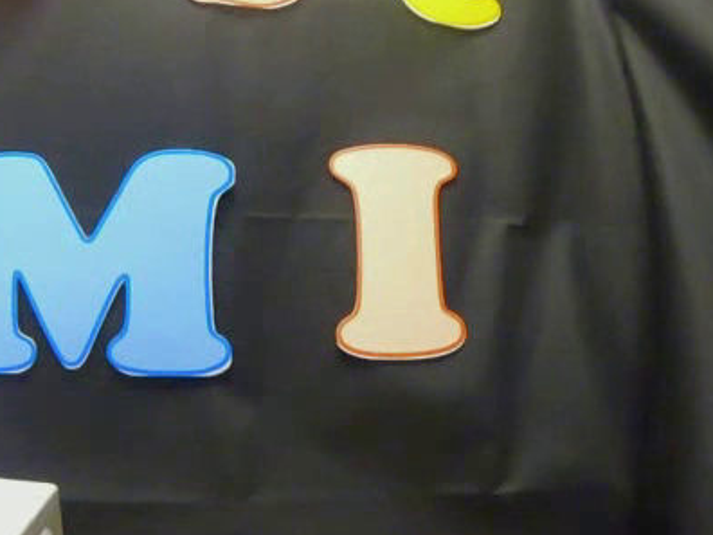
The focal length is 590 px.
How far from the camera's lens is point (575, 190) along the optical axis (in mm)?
748

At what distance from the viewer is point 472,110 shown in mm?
762

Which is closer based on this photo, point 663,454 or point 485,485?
point 663,454

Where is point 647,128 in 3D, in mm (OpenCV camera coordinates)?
(415, -227, 713)

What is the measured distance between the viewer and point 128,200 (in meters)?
0.620

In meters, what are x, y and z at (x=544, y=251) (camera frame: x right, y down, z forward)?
(0.252, -0.029, 0.738)

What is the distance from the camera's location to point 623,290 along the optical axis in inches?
27.68

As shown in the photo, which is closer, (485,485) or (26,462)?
(26,462)

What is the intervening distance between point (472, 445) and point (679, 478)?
11.07 inches

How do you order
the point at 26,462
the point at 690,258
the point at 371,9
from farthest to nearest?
1. the point at 371,9
2. the point at 690,258
3. the point at 26,462

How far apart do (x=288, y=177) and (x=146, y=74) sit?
23.0cm

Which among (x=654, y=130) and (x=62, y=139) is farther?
(x=654, y=130)

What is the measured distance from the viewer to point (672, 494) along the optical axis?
1.914ft

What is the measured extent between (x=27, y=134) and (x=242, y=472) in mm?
528

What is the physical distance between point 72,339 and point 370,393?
0.356 metres

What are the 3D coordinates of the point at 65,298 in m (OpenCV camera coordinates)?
(-0.326, 0.034, 0.589)

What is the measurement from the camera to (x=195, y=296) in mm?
632

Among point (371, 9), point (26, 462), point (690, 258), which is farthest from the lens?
point (371, 9)

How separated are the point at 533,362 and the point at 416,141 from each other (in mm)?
351

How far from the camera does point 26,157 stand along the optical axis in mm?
585

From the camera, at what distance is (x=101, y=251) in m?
0.606

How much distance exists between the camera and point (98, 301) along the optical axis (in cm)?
59.9

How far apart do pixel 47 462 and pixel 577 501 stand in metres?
0.676
